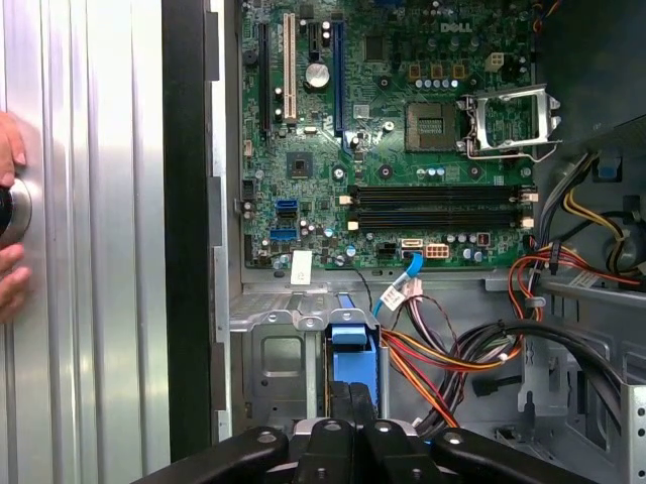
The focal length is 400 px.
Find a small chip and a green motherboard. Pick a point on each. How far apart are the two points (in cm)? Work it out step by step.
Small chip: pixel (373, 49), depth ≈ 33.3 cm
Green motherboard: pixel (357, 175), depth ≈ 33.2 cm
Offset in the image plane ≈ 10.7 cm
Depth offset = 33.3 - 33.2 = 0.1 cm
Straight-line distance = √(offset in the image plane² + depth offset²) = √(10.7² + 0.1²) = 10.7 cm
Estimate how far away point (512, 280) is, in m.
0.337
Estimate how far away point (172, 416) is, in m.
0.178
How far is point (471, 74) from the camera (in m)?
0.332
